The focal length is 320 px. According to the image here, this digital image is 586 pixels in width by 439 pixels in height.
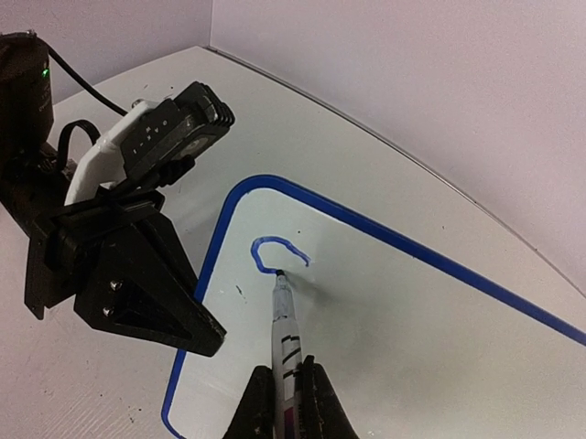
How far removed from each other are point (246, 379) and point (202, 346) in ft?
0.105

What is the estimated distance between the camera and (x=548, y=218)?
411 mm

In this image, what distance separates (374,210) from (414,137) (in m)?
0.207

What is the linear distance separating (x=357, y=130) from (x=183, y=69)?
36.6 centimetres

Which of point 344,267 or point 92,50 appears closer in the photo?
point 344,267

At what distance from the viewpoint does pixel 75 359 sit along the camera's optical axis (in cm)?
22.9

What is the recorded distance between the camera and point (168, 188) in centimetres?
37.1

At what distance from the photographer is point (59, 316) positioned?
0.813 ft

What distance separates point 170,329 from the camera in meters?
0.152

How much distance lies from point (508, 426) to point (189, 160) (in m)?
0.230

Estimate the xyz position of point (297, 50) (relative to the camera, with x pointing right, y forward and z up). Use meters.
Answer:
(0.023, 0.569, 0.339)

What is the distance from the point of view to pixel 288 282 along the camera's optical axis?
135mm

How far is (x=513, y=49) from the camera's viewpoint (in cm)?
32.1

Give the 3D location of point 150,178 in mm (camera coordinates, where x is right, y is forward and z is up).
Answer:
(-62, 135, 19)

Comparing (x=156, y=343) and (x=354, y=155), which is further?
(x=354, y=155)

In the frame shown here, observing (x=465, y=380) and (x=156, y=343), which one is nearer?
(x=465, y=380)

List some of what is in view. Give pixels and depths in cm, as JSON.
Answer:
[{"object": "board", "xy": [421, 347], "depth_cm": 12.6}, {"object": "marker", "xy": [285, 320], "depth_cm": 10.7}, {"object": "single curved blue stroke", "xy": [255, 252], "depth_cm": 13.6}]

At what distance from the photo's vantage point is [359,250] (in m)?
0.123
